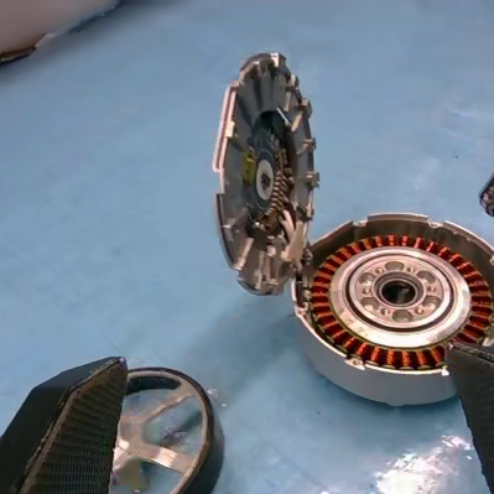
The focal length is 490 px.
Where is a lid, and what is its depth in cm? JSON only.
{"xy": [265, 141], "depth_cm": 19.2}
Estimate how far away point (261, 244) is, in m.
0.197
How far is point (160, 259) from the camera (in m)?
0.295
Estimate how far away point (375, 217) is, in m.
0.244
